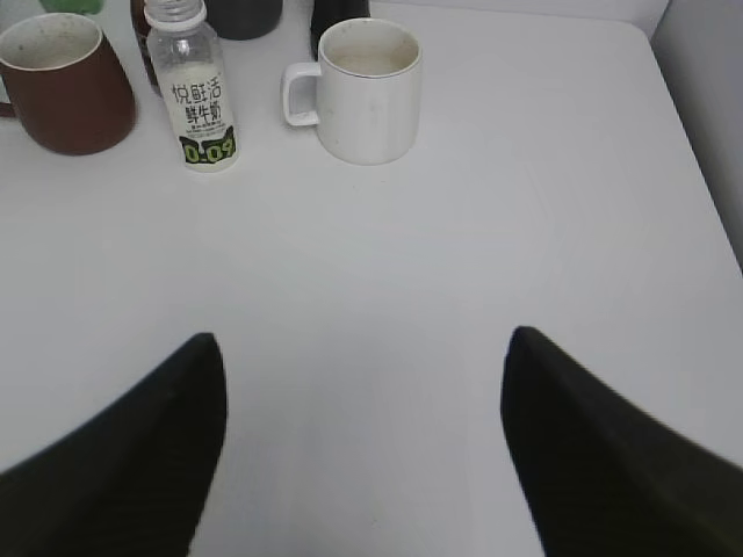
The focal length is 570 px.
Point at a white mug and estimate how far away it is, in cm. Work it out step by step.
Location: (354, 128)
Edge pixels: (281, 87), (419, 94)
Size in the image = √((419 − 281)² + (94 − 87)²) = 138 px
True size ≈ 11.0 cm
Depth = focal length × true size ÷ size in the image = 570 × 11.0 ÷ 138 = 45.4 cm
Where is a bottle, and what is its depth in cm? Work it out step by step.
Location: (184, 49)
Edge pixels: (161, 89), (225, 77)
Size in the image = √((225 − 161)² + (89 − 77)²) = 65 px
True size ≈ 4.5 cm
Depth = focal length × true size ÷ size in the image = 570 × 4.5 ÷ 65 = 39.5 cm
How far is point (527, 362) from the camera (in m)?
0.106
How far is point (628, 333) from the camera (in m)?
0.395
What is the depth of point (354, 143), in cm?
46.7
